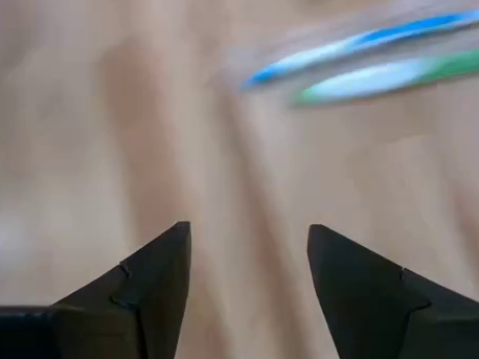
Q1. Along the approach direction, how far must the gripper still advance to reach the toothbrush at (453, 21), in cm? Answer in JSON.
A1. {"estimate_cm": 11.0}

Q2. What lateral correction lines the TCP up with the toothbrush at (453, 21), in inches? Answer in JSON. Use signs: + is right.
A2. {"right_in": 4.6}

